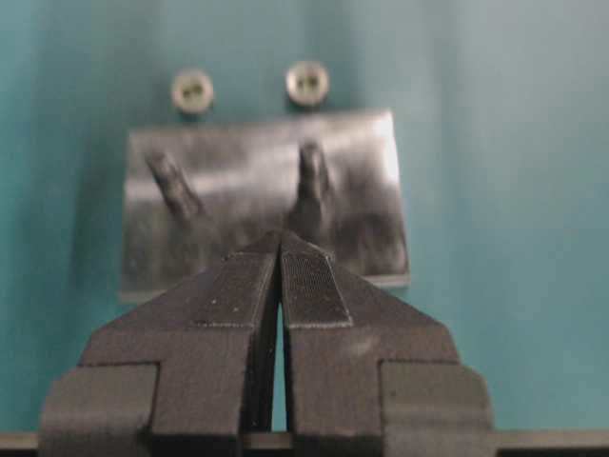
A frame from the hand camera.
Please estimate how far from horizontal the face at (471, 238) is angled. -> 0°
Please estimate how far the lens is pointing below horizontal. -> 68°
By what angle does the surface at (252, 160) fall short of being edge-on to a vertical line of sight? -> 89°
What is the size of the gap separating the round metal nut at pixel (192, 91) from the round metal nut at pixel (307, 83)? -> 4 cm
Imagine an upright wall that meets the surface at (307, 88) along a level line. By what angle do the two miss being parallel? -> 80°
